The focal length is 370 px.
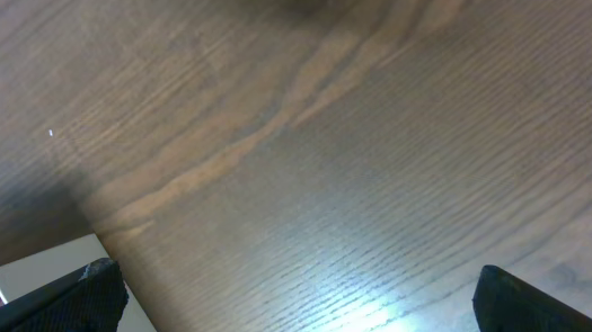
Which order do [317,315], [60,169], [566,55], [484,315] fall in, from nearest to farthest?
[484,315] < [566,55] < [317,315] < [60,169]

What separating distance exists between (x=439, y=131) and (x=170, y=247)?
22.8 cm

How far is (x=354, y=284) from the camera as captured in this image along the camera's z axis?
0.275 metres

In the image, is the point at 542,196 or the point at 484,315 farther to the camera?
the point at 542,196

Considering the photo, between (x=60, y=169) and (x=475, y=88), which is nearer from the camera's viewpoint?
(x=475, y=88)

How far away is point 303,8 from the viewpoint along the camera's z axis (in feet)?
0.876

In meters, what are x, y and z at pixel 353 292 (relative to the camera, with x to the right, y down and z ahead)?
(0.043, 0.095, 0.276)

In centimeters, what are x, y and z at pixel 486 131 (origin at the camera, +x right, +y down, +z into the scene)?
(13.1, -2.4, 25.0)

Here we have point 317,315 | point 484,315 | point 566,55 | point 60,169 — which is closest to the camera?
point 484,315

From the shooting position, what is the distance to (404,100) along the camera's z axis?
25.9cm

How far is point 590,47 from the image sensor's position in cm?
23.4

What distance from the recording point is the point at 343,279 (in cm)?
27.7

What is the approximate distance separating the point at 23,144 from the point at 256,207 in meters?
0.222

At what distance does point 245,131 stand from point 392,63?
0.393ft

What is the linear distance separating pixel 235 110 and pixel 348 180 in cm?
10.2

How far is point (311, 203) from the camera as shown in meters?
0.277

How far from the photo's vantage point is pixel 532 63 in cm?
24.1

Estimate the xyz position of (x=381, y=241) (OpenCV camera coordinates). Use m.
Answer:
(0.063, 0.055, 0.269)

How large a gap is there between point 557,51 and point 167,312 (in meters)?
0.350

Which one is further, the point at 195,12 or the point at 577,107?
the point at 195,12

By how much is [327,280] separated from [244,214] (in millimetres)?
82

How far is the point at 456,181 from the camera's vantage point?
0.841ft

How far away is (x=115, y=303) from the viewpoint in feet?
0.316
